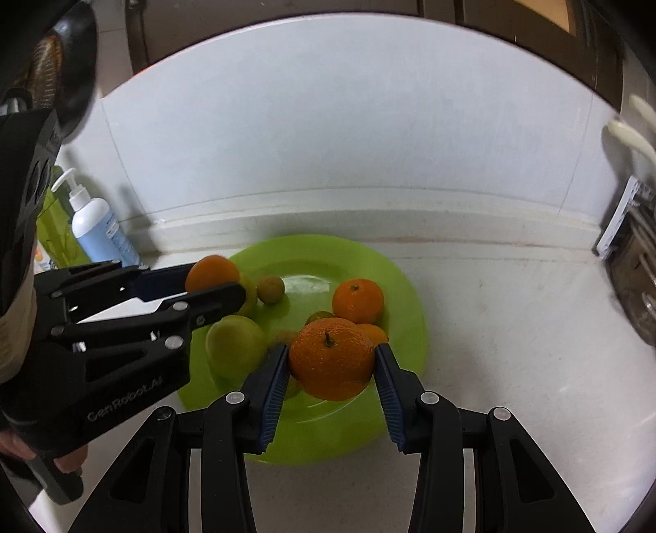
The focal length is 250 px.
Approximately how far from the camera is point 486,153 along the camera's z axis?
0.21m

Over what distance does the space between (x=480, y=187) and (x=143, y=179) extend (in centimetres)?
41.2

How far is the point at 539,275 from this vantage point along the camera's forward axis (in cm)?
23.9

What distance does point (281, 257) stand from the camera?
0.26 metres

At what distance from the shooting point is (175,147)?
0.698 feet

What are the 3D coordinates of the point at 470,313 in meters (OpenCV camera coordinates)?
(0.134, 0.030, 0.216)

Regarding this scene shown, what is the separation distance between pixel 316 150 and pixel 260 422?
0.23 meters

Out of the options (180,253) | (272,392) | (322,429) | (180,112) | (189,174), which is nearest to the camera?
(272,392)

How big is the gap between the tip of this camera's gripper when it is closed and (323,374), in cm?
2.9

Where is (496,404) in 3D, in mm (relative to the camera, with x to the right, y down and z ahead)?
(134, 100, 156)

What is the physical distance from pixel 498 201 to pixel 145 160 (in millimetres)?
431

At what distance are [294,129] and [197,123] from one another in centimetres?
10.5

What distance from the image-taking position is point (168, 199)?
264 mm

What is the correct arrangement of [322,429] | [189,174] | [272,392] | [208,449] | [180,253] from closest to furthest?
1. [208,449]
2. [272,392]
3. [322,429]
4. [189,174]
5. [180,253]

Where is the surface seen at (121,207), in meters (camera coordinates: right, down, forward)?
(-0.310, -0.110, 0.265)

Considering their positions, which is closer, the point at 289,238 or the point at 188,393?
the point at 188,393

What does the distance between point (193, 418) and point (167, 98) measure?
28.3 cm

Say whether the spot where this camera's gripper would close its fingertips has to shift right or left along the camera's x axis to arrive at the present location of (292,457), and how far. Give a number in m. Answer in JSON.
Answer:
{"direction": "left", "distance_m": 0.026}

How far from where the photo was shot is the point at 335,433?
14.6 centimetres

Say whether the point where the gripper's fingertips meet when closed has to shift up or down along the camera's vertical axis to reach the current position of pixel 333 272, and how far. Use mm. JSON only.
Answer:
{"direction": "up", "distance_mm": 45}

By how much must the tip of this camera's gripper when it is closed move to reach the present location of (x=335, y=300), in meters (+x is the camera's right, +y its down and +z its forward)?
(0.002, -0.022, 0.072)

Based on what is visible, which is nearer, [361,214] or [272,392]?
[272,392]

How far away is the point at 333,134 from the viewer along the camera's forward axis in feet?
0.70

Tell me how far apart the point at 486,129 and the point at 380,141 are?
0.379 ft

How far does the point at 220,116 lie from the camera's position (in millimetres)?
193

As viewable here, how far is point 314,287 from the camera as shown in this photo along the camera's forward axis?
24.3 cm

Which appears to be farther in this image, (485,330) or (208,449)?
(485,330)
